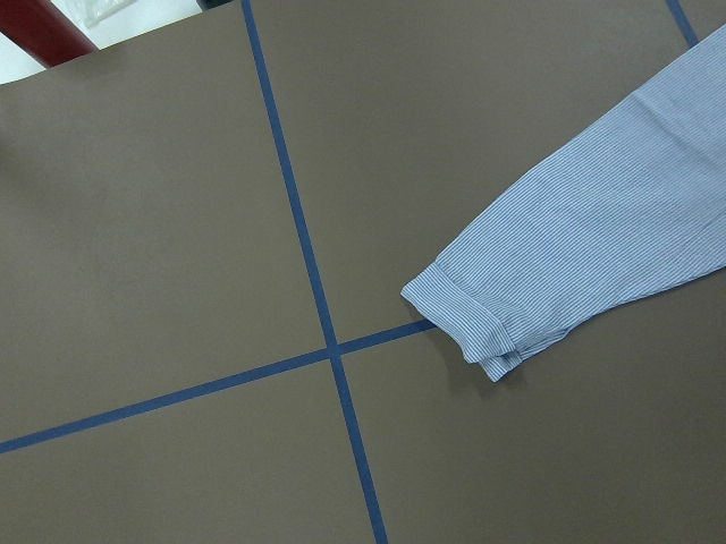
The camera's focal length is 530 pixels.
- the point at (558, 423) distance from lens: 43.6cm
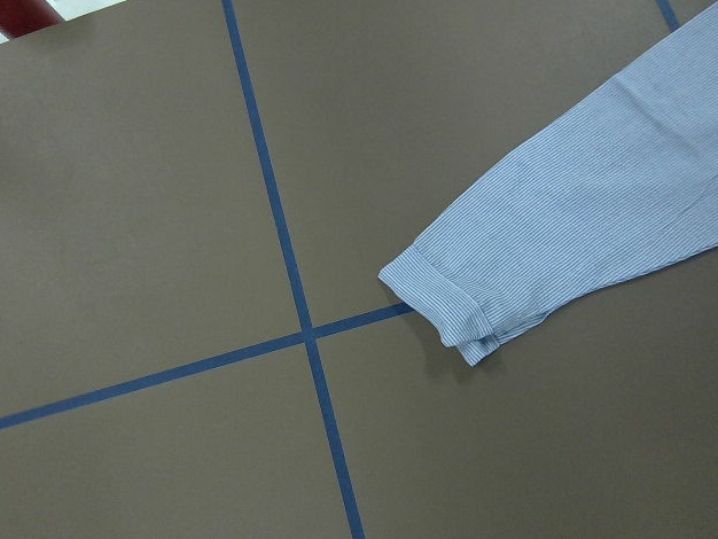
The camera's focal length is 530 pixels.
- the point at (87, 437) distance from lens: 47.2cm
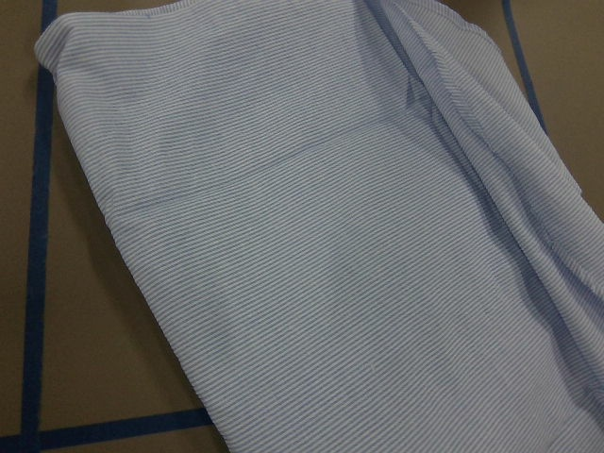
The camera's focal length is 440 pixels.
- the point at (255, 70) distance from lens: 29.6cm
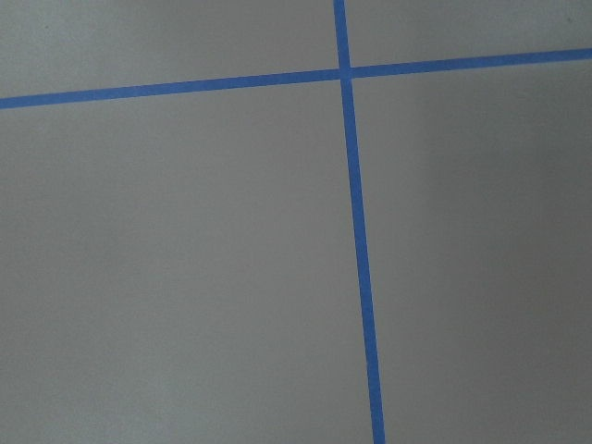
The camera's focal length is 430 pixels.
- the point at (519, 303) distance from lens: 36.6cm
